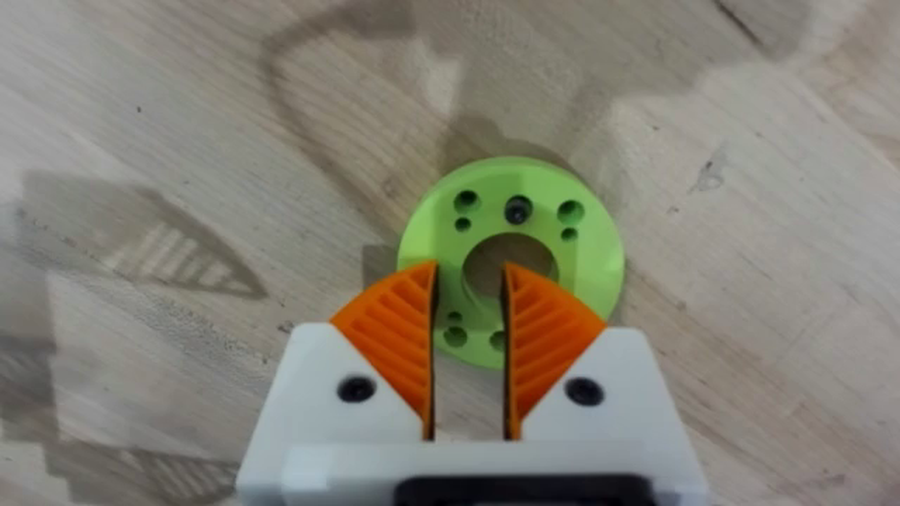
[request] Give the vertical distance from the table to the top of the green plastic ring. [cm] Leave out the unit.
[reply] 4.5
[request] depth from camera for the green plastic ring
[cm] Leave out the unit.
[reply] 17.2
